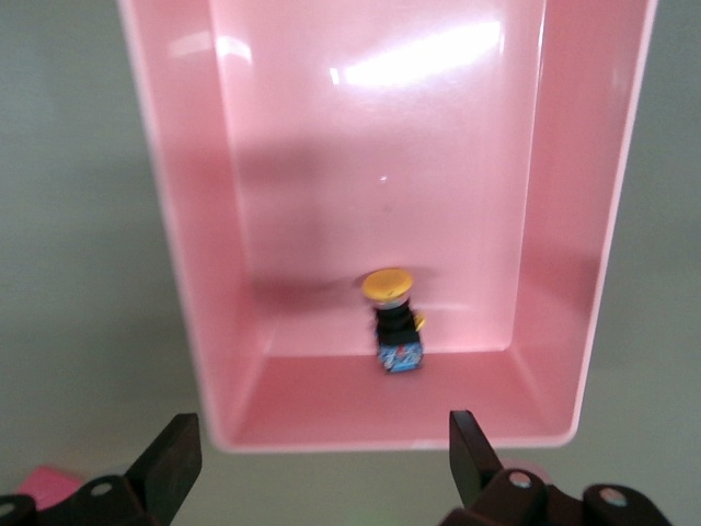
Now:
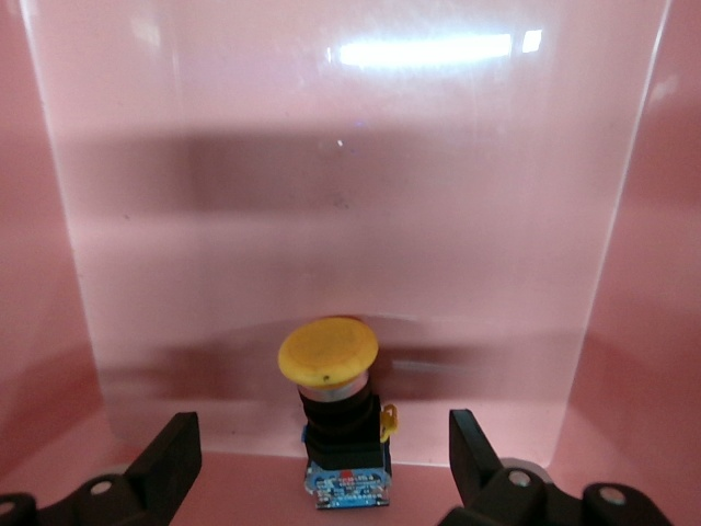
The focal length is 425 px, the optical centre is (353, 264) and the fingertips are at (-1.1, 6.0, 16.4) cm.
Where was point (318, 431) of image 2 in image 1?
[384, 327]
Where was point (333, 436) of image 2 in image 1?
[392, 329]
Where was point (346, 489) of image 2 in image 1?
[400, 359]
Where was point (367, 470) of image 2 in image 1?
[410, 346]
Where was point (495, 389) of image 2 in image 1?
[475, 300]
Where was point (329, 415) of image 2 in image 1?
[391, 317]
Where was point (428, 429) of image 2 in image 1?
[440, 328]
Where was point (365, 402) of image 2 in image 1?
[407, 310]
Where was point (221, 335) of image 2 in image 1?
[326, 284]
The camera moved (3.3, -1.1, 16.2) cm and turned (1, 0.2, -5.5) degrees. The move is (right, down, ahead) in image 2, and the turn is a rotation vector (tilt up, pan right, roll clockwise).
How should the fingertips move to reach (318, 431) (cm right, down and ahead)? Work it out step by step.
Match in image 1: (384, 327)
Lens distortion: small
Corrected for the turn = (384, 327) rotated by (-1, -0.2, 5.5) degrees = (376, 337)
Disparity in y = 337 - 431 = -94 px
Pixels from centre = 337 - 264 = 73 px
Depth = (focal length * move down - pixels from centre * move ahead) / disparity = (425 * (-1.1) - 73 * 16.2) / (-94) = (-467.5 - 1182.6) / (-94) = -1650.1 / (-94) = 17.6 cm
Right of the camera = (x - centre x) * depth / focal length = (318 - 353) * 17.6 / 425 = -1.4 cm
Down from the camera = (y - centre y) * depth / focal length = (431 - 264) * 17.6 / 425 = 6.9 cm
From the fingertips = (right, down, depth) - fingertips = (-1.4, 6.9, 17.6) - (-1.1, 6.0, 16.4) = (-0.3, 0.9, 1.2) cm
Is that point where the fingertips would close? maybe
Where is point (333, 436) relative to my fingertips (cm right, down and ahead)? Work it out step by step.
Match in image 1: (392, 329)
Lens distortion: small
Corrected for the turn = (392, 329) rotated by (-1, -0.2, 5.5) degrees = (384, 340)
Disparity in y = 340 - 436 = -96 px
Pixels from centre = 340 - 264 = 76 px
Depth = (focal length * move down - pixels from centre * move ahead) / disparity = (425 * (-1.1) - 76 * 16.2) / (-96) = (-467.5 - 1231.2) / (-96) = -1698.7 / (-96) = 17.7 cm
Right of the camera = (x - centre x) * depth / focal length = (333 - 353) * 17.7 / 425 = -0.8 cm
Down from the camera = (y - centre y) * depth / focal length = (436 - 264) * 17.7 / 425 = 7.2 cm
From the fingertips = (right, down, depth) - fingertips = (-0.8, 7.2, 17.7) - (-1.1, 6.0, 16.4) = (0.3, 1.2, 1.3) cm
Is that point where the fingertips would close? maybe
